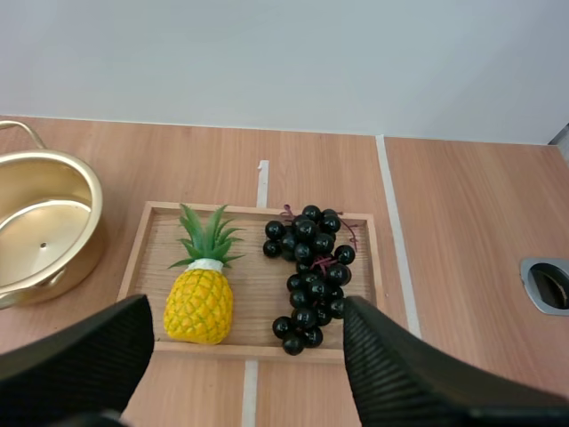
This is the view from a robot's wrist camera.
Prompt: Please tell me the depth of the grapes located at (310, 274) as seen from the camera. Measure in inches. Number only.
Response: 13.1

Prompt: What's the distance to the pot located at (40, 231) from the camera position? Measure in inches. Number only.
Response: 14.7

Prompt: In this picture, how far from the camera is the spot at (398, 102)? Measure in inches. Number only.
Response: 17.6

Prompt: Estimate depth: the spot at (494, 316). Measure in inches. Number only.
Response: 14.4

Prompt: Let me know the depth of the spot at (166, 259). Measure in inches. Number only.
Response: 14.5

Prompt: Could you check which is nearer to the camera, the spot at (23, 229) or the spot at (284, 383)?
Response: spot at (284, 383)

